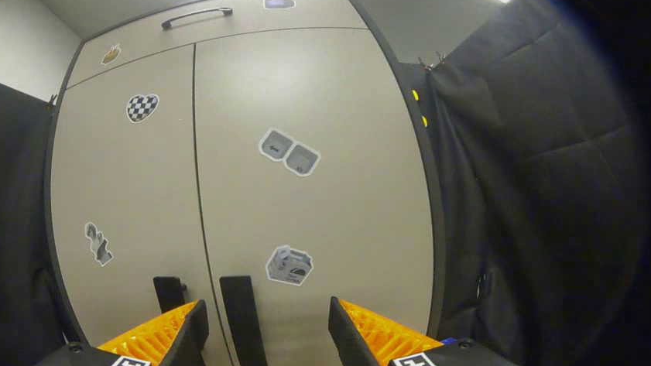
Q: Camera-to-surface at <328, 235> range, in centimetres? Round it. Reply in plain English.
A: Somewhere near 25 centimeters.
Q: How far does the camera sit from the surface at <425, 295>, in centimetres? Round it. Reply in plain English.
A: The camera is 26 centimeters from the surface at <425, 295>.
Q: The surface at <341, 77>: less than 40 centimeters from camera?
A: Yes
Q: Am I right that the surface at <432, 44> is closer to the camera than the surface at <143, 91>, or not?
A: No
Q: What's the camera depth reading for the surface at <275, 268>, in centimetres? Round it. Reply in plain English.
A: Its depth is about 24 centimeters.
